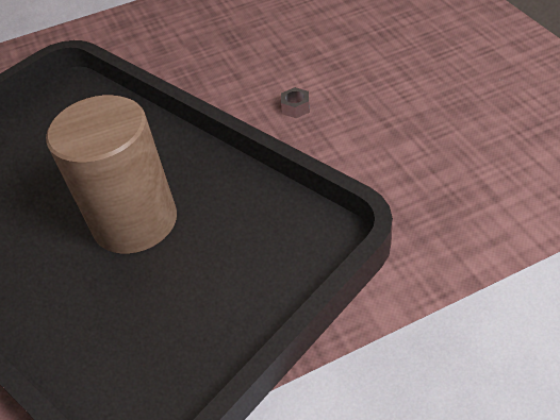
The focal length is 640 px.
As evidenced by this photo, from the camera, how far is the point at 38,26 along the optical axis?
374mm

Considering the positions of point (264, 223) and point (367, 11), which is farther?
point (367, 11)

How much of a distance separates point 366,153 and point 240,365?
113 millimetres

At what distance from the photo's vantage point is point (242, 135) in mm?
273

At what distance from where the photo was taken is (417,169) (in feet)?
0.882

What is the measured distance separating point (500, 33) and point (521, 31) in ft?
0.034

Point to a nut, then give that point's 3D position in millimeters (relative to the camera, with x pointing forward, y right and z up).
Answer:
(295, 102), at (306, 7, 51)

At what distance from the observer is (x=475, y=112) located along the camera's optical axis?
0.289 meters

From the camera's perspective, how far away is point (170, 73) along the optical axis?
331 mm

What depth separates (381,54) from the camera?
325 millimetres

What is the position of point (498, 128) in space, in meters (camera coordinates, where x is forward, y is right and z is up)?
(0.281, 0.096, 0.036)

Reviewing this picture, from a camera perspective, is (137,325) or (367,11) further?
(367,11)

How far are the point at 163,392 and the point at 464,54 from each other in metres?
0.218

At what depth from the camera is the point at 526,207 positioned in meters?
0.249

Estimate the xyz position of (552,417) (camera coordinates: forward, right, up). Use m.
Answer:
(0.194, 0.084, -0.064)

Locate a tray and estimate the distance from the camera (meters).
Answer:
[163, 299], 0.234 meters

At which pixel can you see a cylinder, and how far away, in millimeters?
(113, 172), 218 millimeters

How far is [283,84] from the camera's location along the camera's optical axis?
31.6 cm
